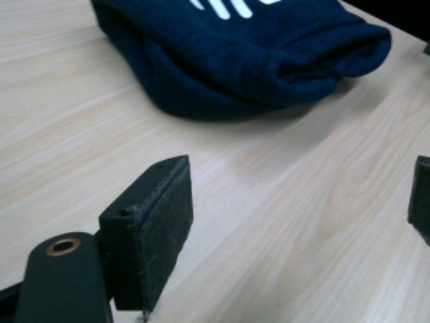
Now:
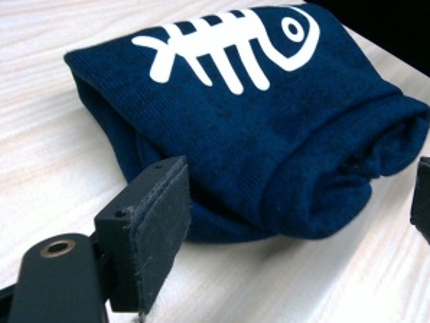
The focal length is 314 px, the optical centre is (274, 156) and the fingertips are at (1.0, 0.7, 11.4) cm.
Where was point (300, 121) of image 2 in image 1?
[277, 38]
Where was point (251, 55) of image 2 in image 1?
out of view
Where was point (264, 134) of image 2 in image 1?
[247, 44]
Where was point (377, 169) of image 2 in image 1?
[341, 69]
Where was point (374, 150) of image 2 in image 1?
[340, 60]
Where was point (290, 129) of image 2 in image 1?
[269, 43]
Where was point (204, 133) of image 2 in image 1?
[197, 31]
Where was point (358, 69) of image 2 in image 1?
[329, 6]
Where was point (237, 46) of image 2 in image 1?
out of view
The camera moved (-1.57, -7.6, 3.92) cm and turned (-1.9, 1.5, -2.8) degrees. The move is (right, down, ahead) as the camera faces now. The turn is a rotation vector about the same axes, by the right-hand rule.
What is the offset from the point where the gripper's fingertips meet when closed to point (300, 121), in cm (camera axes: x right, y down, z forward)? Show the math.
Same point in image 1: (277, 38)
Lens distortion: small
With the camera's turn undone = (277, 38) rotated by (1.9, -1.5, 2.8) degrees = (275, 26)
Disparity in y = 26 − 121 = -95 px
Pixels from centre = 26 − 156 = -130 px
Depth = (focal length × move down − pixels from centre × move ahead) / disparity = (314 × (-7.6) − (-130) × 3.92) / (-95) = (-2386.4 − (-509.6)) / (-95) = -1876.8 / (-95) = 19.8 cm
Right of the camera = (x − centre x) × depth / focal length = (300 − 274) × 19.8 / 314 = 1.6 cm
Down from the camera = (y − centre y) × depth / focal length = (121 − 156) × 19.8 / 314 = -2.2 cm
From the fingertips = (right, down, depth) − fingertips = (1.6, -2.2, 19.8) − (1.0, 0.7, 11.4) = (0.6, -2.9, 8.4) cm
If I closed now, would that point be between the fingertips? no
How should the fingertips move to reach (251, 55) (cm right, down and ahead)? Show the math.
Same point in image 1: out of view, so can't triangulate
Estimated depth ≈ 20.9 cm
Right of the camera = (x − centre x) × depth / focal length = (251 − 274) × 20.9 / 314 = -1.5 cm
Down from the camera = (y − centre y) × depth / focal length = (55 − 156) × 20.9 / 314 = -6.7 cm
From the fingertips = (right, down, depth) − fingertips = (-1.5, -6.7, 20.9) − (1.0, 0.7, 11.4) = (-2.5, -7.4, 9.5) cm
If I closed now, would that point be between the fingertips? no
